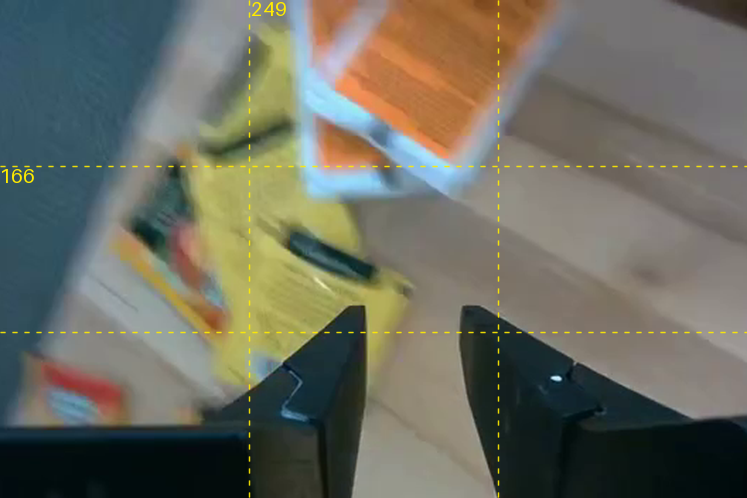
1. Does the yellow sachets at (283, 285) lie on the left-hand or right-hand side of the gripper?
left
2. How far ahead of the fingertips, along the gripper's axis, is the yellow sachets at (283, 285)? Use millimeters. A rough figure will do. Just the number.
74
